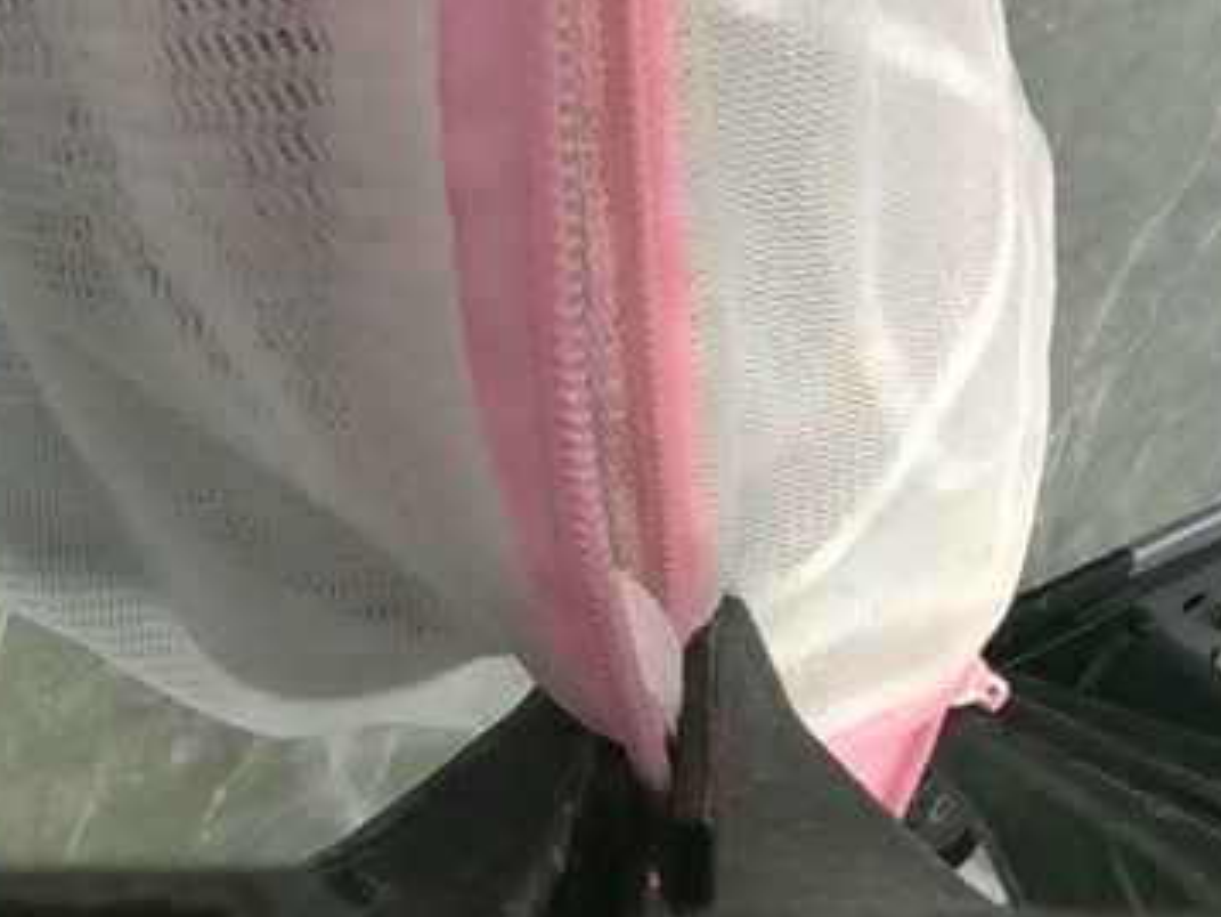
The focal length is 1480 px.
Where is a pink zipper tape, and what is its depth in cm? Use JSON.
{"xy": [562, 230], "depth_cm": 9.9}
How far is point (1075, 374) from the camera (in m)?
0.418
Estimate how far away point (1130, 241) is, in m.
0.409
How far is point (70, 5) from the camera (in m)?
0.101
